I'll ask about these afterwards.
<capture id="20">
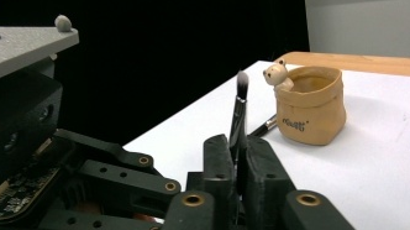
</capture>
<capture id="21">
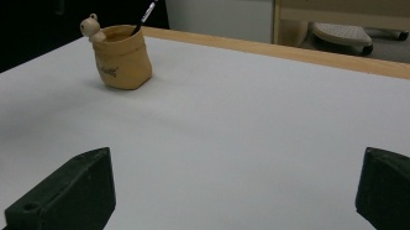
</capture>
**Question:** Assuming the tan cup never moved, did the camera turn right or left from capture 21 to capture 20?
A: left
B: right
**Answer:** A

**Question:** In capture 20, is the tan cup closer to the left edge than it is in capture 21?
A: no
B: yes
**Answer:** A

